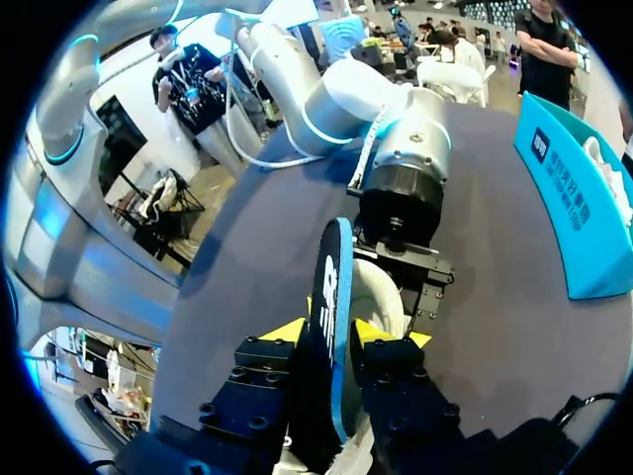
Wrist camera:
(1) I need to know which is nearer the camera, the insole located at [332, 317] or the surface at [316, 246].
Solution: the insole located at [332, 317]
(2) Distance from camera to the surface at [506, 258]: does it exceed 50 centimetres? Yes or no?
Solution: no
